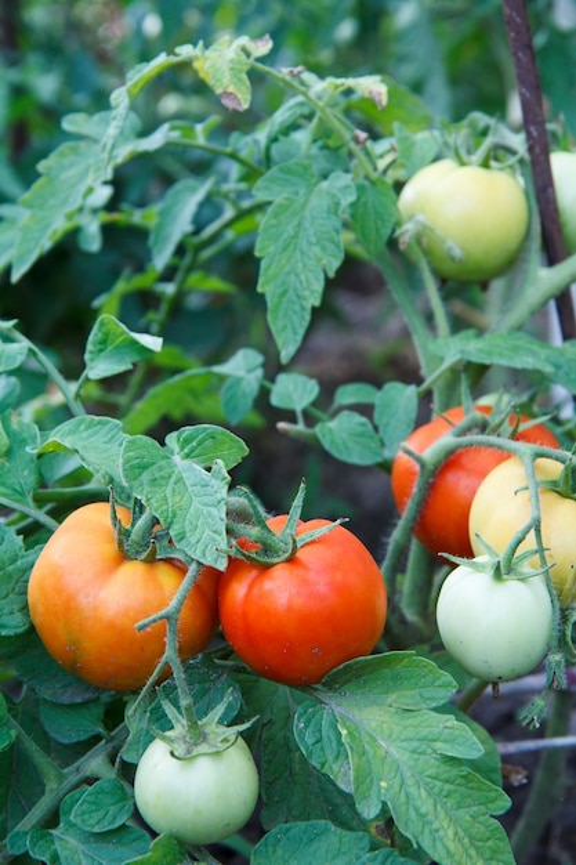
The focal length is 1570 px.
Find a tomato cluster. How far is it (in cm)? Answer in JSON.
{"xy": [246, 605], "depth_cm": 61.1}
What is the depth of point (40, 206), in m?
0.801
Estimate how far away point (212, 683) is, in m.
0.645
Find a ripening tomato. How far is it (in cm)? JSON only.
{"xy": [112, 603], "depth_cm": 61.2}
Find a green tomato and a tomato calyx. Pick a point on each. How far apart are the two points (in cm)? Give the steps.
Green tomato: pixel (467, 219), depth: about 75.4 cm
Tomato calyx: pixel (267, 538), depth: about 61.2 cm
Offset in the image plane: about 17.2 cm
Depth offset = 75.4 - 61.2 = 14.2 cm
Total distance = sqrt(offset in the image plane^2 + depth offset^2) = sqrt(17.2^2 + 14.2^2) = 22.3 cm
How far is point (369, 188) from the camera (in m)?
0.756
